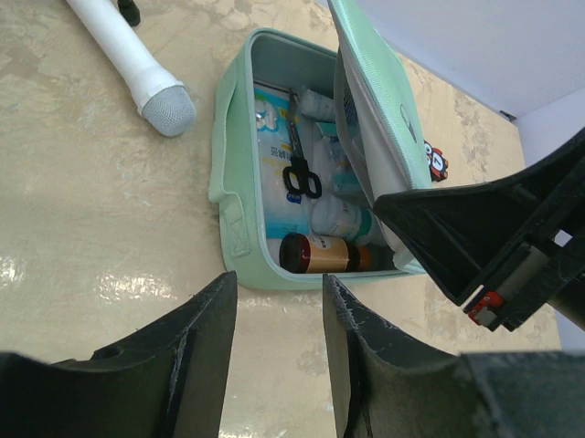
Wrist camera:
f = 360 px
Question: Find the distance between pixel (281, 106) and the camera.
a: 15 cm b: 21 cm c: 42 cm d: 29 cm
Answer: c

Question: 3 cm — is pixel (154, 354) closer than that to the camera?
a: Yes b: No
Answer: b

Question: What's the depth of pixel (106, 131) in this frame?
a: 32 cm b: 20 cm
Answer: a

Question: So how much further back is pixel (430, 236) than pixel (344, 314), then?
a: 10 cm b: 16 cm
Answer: a

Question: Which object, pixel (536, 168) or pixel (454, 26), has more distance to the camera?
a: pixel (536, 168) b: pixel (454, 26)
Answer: b

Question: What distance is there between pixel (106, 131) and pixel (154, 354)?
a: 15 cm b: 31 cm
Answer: b

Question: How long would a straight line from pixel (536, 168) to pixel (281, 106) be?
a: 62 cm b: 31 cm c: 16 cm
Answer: b

